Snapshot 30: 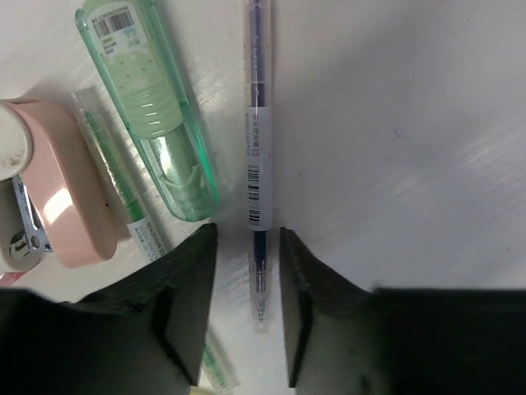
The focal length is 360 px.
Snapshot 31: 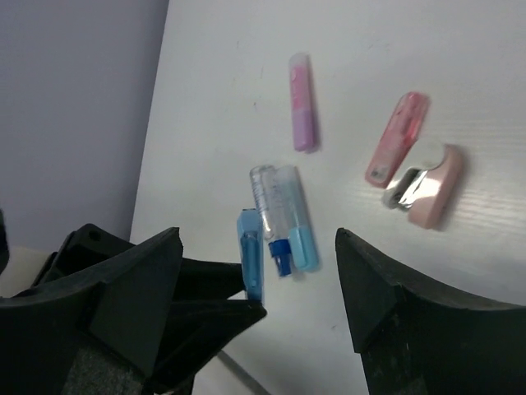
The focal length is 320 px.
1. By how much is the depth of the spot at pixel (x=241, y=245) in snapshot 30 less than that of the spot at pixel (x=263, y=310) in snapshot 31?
5.1 cm.
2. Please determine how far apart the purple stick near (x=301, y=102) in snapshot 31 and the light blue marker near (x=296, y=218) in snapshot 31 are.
~12.5 cm.
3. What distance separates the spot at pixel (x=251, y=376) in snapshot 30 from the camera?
~17.5 cm.
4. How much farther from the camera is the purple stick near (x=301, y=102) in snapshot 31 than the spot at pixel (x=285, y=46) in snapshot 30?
22.3 cm.
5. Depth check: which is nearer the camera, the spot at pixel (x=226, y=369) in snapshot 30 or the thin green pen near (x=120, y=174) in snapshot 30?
The thin green pen near (x=120, y=174) in snapshot 30.
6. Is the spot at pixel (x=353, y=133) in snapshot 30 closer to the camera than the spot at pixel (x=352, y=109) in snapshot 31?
Yes.
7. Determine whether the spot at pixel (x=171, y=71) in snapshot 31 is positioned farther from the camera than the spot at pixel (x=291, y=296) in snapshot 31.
Yes.
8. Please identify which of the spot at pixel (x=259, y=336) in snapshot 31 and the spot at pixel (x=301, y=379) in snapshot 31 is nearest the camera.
The spot at pixel (x=301, y=379) in snapshot 31.
